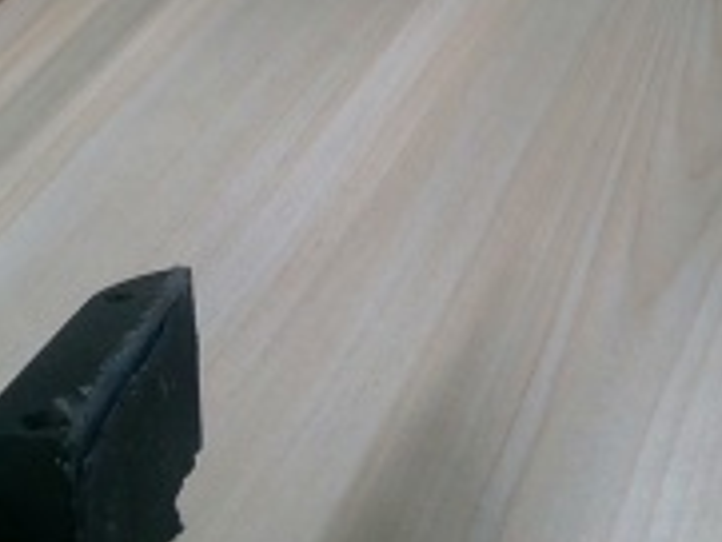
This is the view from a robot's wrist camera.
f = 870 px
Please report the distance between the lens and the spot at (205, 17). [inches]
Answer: 8in
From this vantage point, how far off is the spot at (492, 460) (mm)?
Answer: 159mm
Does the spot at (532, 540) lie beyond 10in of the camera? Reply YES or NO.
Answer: NO
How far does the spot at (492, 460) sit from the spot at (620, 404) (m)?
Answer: 0.03m
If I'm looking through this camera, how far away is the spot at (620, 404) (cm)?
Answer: 17cm
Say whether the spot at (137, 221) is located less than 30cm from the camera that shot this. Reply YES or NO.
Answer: YES
